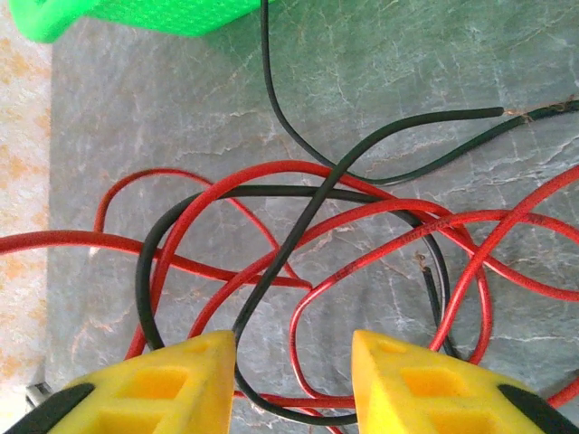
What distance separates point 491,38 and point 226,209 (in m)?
0.163

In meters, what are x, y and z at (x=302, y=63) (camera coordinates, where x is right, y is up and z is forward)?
(0.005, 0.080, 0.187)

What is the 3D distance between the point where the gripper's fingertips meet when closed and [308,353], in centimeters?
9.9

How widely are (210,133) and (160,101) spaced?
0.241 ft

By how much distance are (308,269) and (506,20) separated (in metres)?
0.134

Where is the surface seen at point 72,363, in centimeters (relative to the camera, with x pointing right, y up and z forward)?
(-25.2, -17.0, 40.0)

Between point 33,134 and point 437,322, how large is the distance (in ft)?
1.931

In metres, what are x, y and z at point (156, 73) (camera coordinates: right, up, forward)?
(-0.109, 0.113, 0.282)

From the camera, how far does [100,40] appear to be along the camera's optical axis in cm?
35.3

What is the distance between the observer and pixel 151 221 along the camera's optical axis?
0.287 m

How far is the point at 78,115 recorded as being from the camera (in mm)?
392

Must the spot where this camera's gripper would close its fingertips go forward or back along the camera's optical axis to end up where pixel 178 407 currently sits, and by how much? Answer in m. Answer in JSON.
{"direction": "back", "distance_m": 0.036}

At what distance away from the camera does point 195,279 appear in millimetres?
248

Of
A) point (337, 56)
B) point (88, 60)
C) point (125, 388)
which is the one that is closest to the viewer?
point (125, 388)

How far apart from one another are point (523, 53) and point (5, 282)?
24.73 inches

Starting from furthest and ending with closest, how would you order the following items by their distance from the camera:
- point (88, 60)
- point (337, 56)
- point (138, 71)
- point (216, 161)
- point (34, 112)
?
point (34, 112) → point (88, 60) → point (138, 71) → point (216, 161) → point (337, 56)

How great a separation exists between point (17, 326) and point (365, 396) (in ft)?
1.991

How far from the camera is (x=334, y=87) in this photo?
17.4 cm

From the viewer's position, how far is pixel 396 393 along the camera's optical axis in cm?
6.1

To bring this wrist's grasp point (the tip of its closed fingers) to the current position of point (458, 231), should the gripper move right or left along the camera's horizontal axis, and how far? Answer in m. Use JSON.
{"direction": "right", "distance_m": 0.054}

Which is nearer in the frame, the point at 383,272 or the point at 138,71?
the point at 383,272

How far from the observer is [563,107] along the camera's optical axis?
0.116 m

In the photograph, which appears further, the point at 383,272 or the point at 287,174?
the point at 287,174

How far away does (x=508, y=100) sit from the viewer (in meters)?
0.126

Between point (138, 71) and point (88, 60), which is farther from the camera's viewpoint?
point (88, 60)

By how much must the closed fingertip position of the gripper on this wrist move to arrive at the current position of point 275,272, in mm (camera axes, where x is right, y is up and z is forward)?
(-5, 20, 1)

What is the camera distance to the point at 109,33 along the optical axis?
340mm
